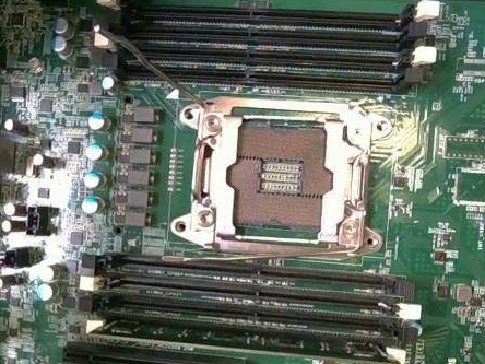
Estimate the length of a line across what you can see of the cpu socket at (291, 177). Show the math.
Actual span ≈ 8.3 cm
Edges: (193, 170), (366, 184)
Span in pixels = sqrt((366 - 193)^2 + (184 - 170)^2) = 174 px
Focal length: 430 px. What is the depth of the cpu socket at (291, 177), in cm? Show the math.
Depth = focal length * actual span / span in pixels = 430 * 8.3 / 174 = 20.5 cm
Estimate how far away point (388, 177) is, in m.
0.21
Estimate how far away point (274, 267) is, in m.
0.21
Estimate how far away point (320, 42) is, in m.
0.21
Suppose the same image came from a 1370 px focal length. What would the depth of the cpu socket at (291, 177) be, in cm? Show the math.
Depth = focal length * actual span / span in pixels = 1370 * 8.3 / 174 = 65.4 cm
